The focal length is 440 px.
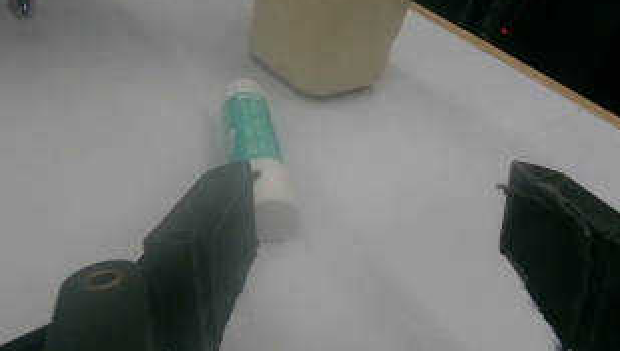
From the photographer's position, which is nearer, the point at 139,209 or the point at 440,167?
the point at 139,209

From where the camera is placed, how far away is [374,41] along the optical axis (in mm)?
277

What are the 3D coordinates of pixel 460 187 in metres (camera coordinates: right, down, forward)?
(0.088, 0.007, 0.248)

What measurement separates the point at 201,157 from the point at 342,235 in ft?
0.261

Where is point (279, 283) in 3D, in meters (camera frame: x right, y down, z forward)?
(-0.011, 0.042, 0.170)

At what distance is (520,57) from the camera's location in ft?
5.776

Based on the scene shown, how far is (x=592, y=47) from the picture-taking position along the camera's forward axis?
142.4cm

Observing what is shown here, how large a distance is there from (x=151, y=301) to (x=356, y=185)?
17.0 cm

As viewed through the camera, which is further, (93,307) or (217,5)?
(217,5)

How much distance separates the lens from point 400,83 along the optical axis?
34.2cm

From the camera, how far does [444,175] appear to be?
0.253 meters

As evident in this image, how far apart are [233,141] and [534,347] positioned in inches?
6.13

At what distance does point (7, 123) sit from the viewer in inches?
8.27

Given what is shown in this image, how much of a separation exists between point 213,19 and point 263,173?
222mm

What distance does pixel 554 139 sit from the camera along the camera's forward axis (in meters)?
0.326

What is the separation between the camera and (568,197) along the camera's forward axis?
0.262 feet

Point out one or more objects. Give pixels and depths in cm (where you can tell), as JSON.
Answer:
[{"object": "glue stick", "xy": [259, 161]}, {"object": "cup", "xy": [338, 9], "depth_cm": 24.6}]
